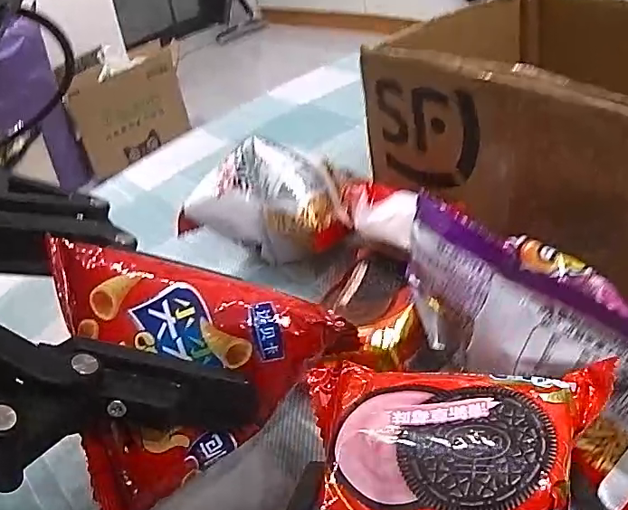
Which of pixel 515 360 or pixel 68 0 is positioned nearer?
pixel 515 360

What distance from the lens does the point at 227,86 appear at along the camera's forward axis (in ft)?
7.649

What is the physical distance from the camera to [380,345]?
19.7cm

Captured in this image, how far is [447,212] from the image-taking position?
0.167m

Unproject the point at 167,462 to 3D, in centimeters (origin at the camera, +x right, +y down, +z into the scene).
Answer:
(-4.7, 6.1, 15.9)

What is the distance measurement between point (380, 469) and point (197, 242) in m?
0.266

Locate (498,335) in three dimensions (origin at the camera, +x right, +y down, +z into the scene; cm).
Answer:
(5.3, 2.3, 15.2)

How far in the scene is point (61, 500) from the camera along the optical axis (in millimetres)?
214

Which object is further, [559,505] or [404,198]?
[404,198]

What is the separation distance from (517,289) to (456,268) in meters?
0.021

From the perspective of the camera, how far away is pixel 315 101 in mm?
495

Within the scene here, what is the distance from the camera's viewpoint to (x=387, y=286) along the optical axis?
0.782ft

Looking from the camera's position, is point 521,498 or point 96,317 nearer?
point 521,498

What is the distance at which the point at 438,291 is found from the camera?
6.70 inches

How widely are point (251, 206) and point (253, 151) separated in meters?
0.030

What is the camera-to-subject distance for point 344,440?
0.105 metres

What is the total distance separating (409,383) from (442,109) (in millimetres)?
146

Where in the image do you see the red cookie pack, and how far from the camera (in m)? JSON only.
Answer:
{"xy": [450, 467], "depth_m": 0.094}
